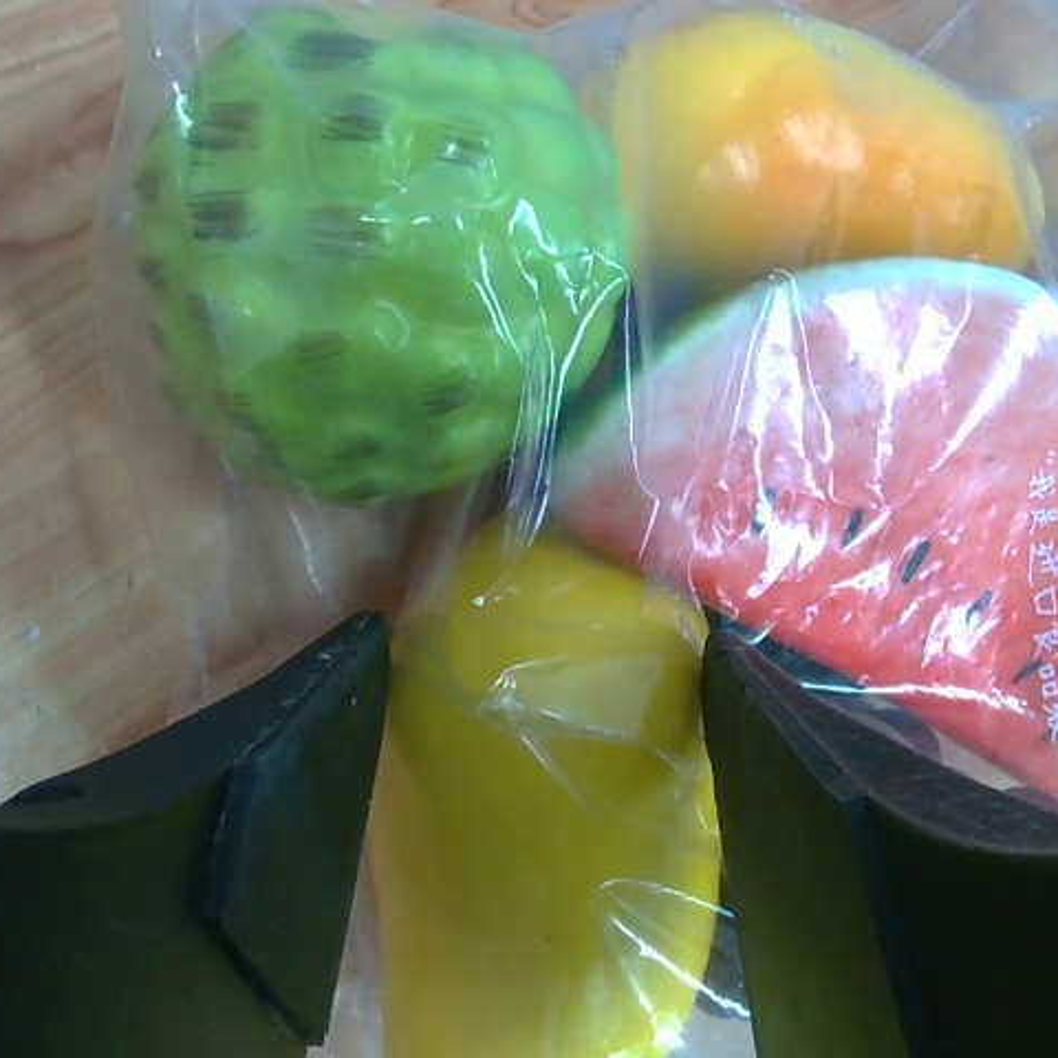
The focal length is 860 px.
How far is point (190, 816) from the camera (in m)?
0.069
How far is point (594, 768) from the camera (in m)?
0.128
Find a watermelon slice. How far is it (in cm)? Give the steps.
Location: (838, 457)
Edges: (832, 666), (1040, 287)
Size in pixels = √((1040 − 832)² + (666 − 287)²) = 432 px
Physical size ≈ 7.3 cm
Distance from the camera = focal length × physical size / size in pixels = 860 × 7.3 / 432 = 14.5 cm
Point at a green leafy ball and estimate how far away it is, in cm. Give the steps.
Location: (380, 221)
Edges: (133, 229), (620, 297)
Size in pixels = √((620 − 133)² + (297 − 229)²) = 492 px
Physical size ≈ 7.0 cm
Distance from the camera = focal length × physical size / size in pixels = 860 × 7.0 / 492 = 12.2 cm
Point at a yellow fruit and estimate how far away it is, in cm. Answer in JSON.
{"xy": [545, 827], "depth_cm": 12.7}
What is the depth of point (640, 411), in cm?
13.1
